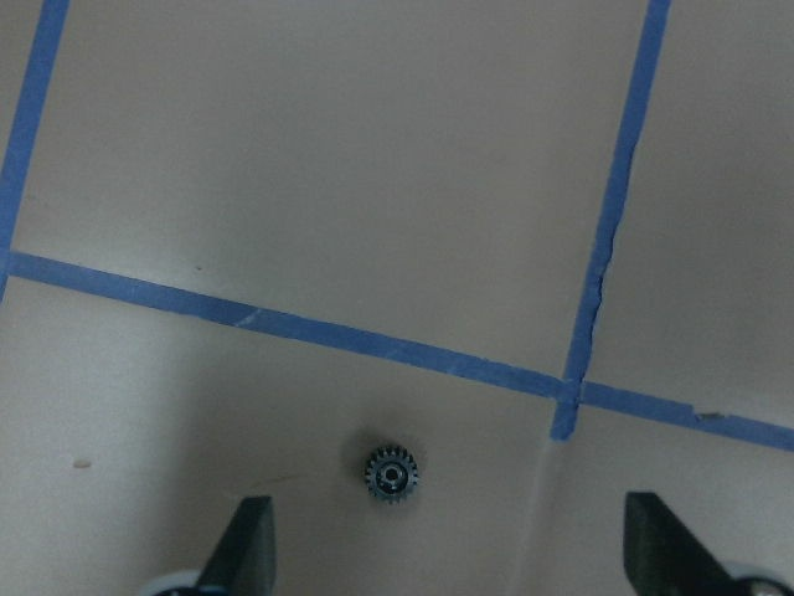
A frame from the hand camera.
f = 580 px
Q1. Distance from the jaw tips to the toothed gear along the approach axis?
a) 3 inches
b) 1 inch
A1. a

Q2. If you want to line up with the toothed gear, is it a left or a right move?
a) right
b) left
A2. b

